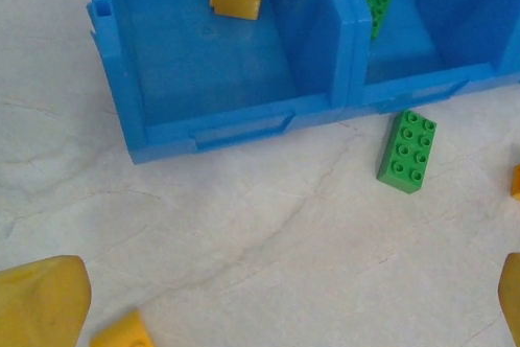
Prompt: Quick check: is the green lego at (403, 167) more than 7.2 centimetres wide?
Response: nope

Prompt: In which horizontal direction must the green lego at (403, 167) be translated to be centred in the frame?
Response: left

